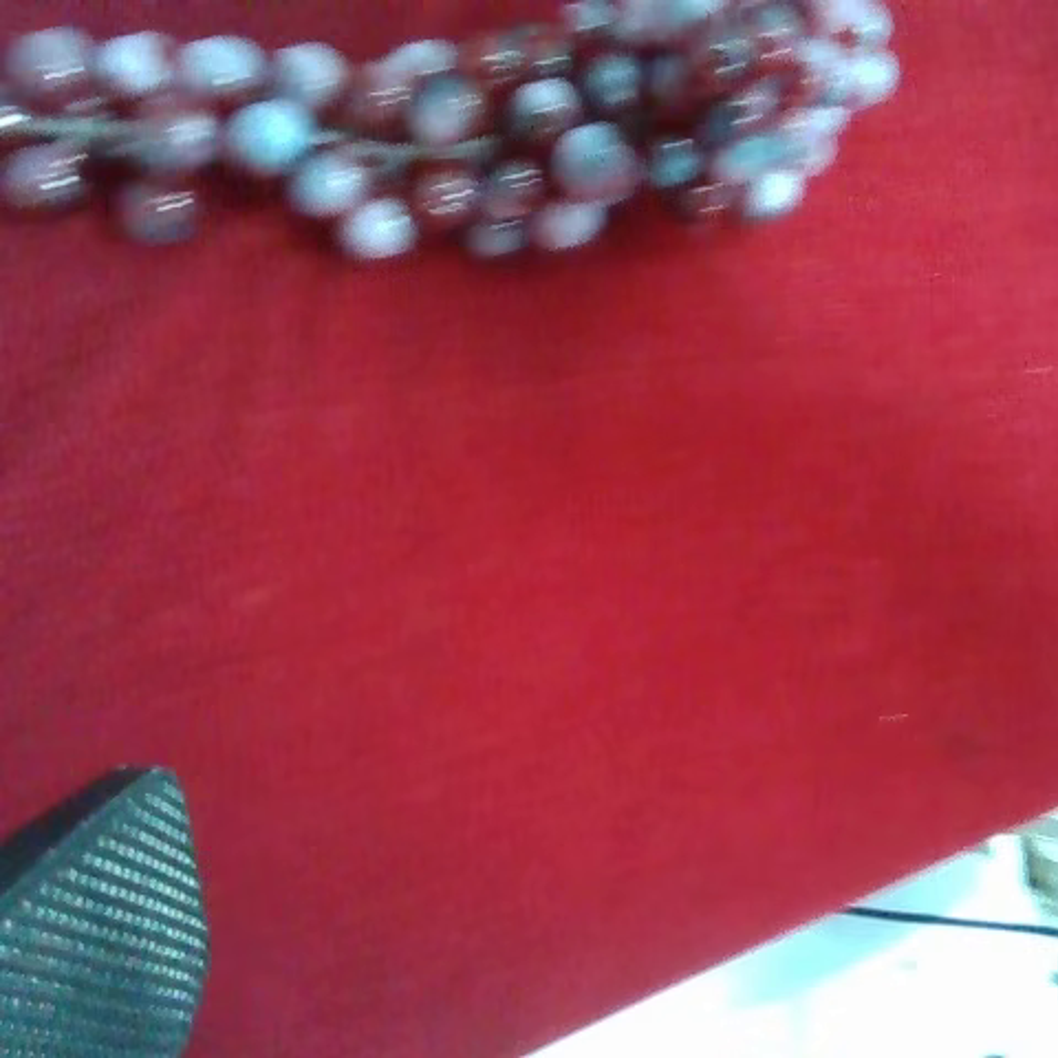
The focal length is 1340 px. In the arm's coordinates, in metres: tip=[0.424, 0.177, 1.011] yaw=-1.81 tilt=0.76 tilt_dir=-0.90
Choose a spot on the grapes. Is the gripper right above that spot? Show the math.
Grapes: pixel (439, 135)
Going straight down, the gripper lands at: (202, 799)
Offset right in the picture ≈ 0.047 m
Offset up in the picture ≈ 0.177 m
Picture right, in the arm's axes = (cos(yaw), sin(yaw)) = (cos(-1.81), sin(-1.81)) = (-0.237, -0.972)
Picture up, in the arm's axes = (-sin(yaw), cos(yaw)) = (0.972, -0.237)
Move = offset right * picture right + offset up * picture up = 0.047 * (-0.237, -0.972) + 0.177 * (0.972, -0.237) = (0.161, -0.088) m
Target = tip + move = (0.424, 0.177) + (0.161, -0.088) = (0.585, 0.089) m
Distance to move = sqrt(0.161^2 + (-0.088)^2) = 0.183 m
Lined up (within 0.02 m)? 0.183 >= 0.02, so no
